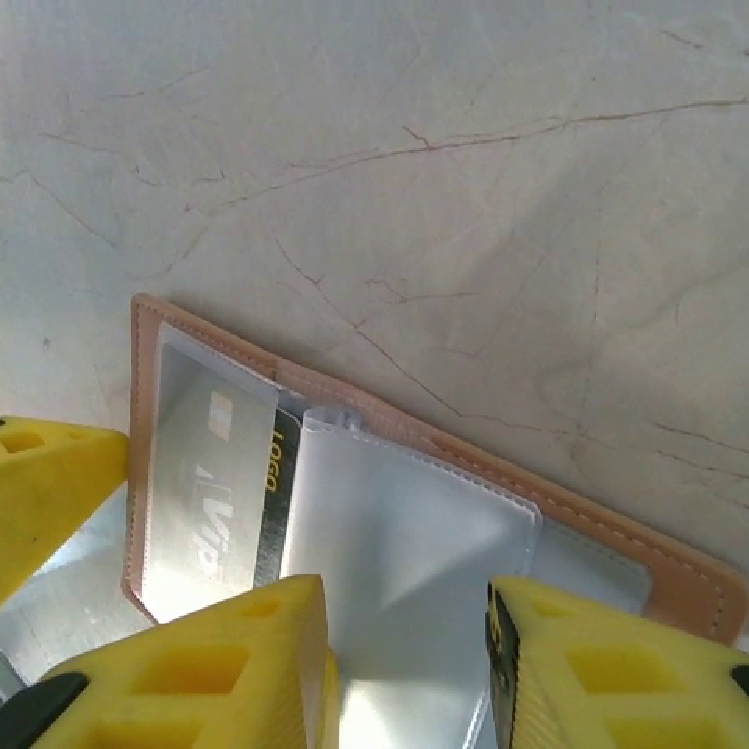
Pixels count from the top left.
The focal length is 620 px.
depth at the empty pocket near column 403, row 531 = 4.9 in.
